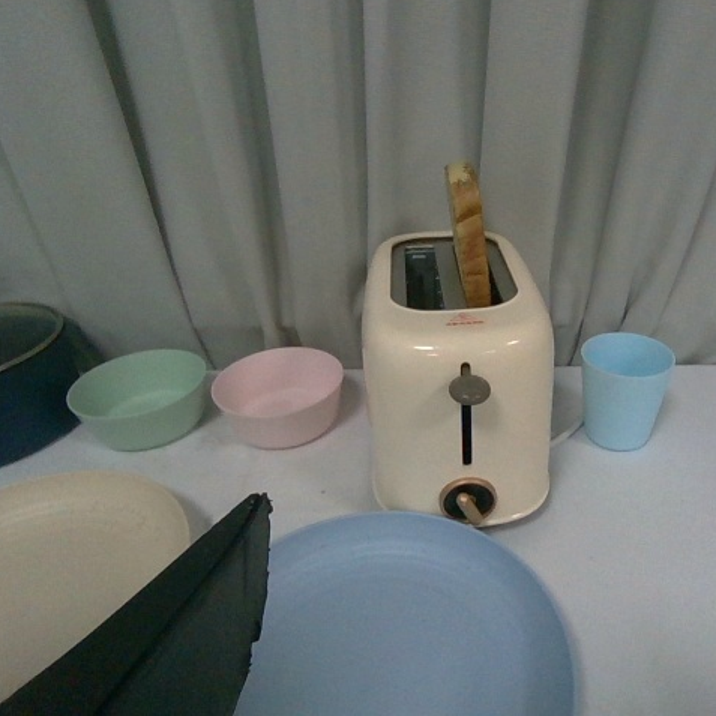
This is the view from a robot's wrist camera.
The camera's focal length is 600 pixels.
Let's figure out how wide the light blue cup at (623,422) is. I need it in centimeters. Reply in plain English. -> The estimated width of the light blue cup at (623,422) is 6.6 cm.
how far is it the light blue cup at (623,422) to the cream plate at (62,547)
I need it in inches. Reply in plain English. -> The real-world distance between the light blue cup at (623,422) and the cream plate at (62,547) is approximately 17.2 in.
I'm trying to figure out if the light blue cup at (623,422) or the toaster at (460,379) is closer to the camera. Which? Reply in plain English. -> Between the light blue cup at (623,422) and the toaster at (460,379), the lens is nearest to the toaster.
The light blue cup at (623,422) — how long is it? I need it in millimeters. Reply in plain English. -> At its longest, the light blue cup at (623,422) measures roughly 101 mm.
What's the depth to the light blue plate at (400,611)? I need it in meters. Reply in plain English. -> In camera coordinates, the light blue plate at (400,611) has a depth of 0.372 m.
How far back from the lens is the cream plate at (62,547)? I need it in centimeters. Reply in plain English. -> The distance between the lens and the cream plate at (62,547) is 42.6 cm.
